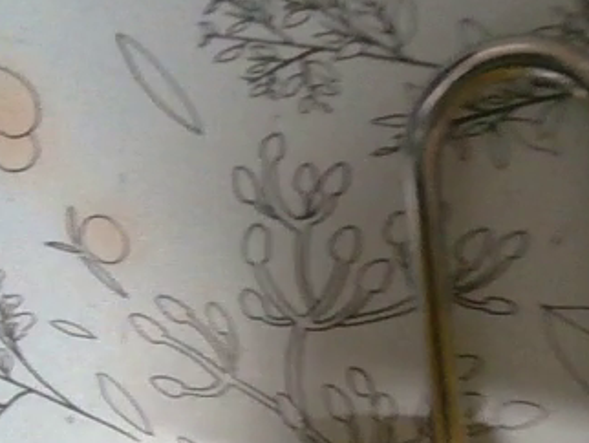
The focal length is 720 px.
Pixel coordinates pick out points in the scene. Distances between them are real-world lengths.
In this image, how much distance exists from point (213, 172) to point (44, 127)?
23 mm

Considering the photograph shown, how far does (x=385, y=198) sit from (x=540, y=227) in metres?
0.018

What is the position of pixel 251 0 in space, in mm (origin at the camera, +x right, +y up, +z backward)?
(-4, 24, -80)

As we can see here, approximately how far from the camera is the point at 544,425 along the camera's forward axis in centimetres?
8.5

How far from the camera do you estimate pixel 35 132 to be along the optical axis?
9.5 centimetres

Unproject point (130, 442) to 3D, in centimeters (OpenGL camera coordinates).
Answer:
(-2.4, -3.3, -10.9)

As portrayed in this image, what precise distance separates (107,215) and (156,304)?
13 millimetres

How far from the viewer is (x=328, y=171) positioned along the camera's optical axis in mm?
83

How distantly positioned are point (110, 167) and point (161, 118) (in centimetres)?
1.0

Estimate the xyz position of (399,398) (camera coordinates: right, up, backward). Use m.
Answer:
(0.014, -0.023, -0.091)

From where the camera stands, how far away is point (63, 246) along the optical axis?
10.0cm

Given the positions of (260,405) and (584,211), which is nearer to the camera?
(584,211)

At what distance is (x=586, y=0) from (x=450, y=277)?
0.110 feet

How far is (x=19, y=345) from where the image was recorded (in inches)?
4.30

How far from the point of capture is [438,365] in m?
0.085

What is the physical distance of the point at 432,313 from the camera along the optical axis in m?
0.083

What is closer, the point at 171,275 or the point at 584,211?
the point at 584,211

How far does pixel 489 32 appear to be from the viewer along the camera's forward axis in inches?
2.84

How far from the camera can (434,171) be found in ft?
0.258

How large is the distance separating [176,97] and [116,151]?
0.011 m
